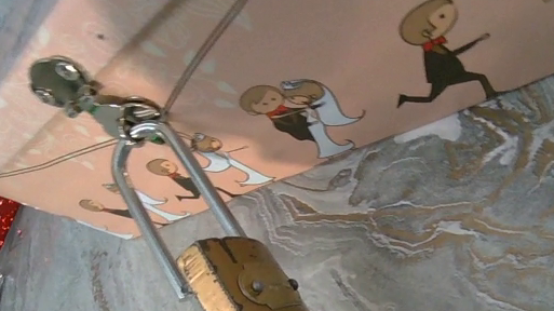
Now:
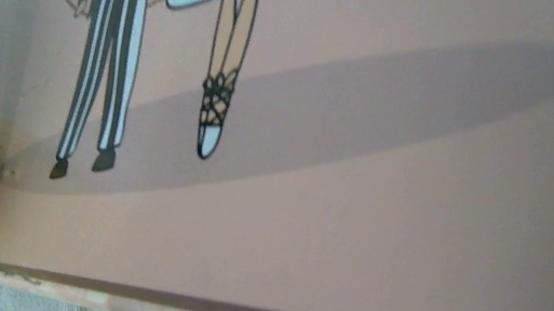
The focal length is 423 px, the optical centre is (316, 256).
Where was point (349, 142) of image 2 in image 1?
out of view
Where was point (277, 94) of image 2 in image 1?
out of view
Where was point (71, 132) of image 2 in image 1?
out of view
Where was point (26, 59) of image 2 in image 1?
out of view
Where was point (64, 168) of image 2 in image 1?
out of view
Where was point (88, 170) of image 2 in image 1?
out of view
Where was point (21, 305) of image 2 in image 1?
out of view
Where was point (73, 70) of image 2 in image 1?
out of view
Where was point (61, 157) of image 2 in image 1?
out of view
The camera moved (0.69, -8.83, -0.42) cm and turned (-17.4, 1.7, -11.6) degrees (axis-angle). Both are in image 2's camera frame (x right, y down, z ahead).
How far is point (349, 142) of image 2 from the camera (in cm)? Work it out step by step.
Match in image 1: out of view, so can't triangulate
Depth by eye ≈ 4.2 cm
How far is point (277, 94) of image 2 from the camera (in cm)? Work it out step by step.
Match in image 1: out of view, so can't triangulate
Depth by eye ≈ 4.6 cm
